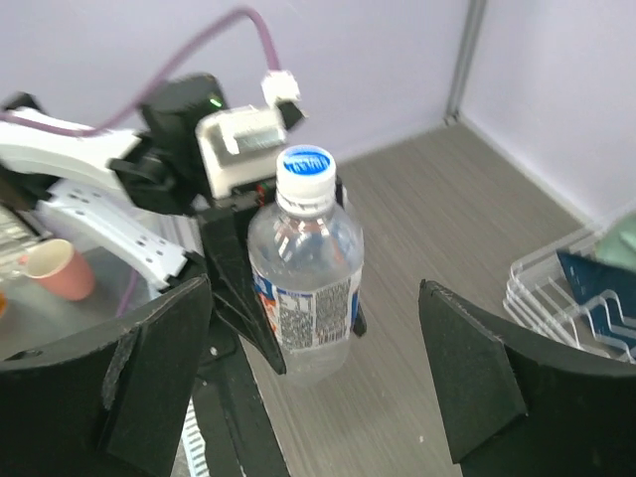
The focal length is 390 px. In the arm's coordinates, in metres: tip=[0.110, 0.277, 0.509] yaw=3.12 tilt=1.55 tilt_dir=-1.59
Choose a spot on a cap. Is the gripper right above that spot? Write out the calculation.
Cap: pixel (305, 168)
Where the gripper would land: (340, 475)
Gap right in the picture ≈ -0.003 m
Gap up in the picture ≈ 0.064 m
Picture right, in the arm's axes = (cos(yaw), sin(yaw)) = (cos(3.12), sin(3.12)) = (-1.000, 0.022)
Picture up, in the arm's axes = (-sin(yaw), cos(yaw)) = (-0.022, -1.000)
Move = gap right × picture right + gap up × picture up = -0.003 × (-1.000, 0.022) + 0.064 × (-0.022, -1.000) = (0.002, -0.064) m
Goal = tip + move = (0.110, 0.277) + (0.002, -0.064) = (0.112, 0.213) m
Length of the move = √(0.002² + (-0.064)²) = 0.064 m
Lined up (within 0.02 m)? 0.064 ≥ 0.02, so no
